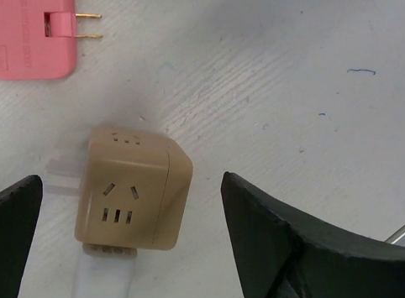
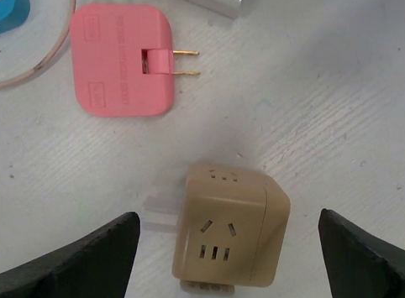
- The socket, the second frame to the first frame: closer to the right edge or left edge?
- left edge
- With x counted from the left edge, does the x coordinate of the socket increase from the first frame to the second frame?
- yes
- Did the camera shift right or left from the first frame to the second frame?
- left
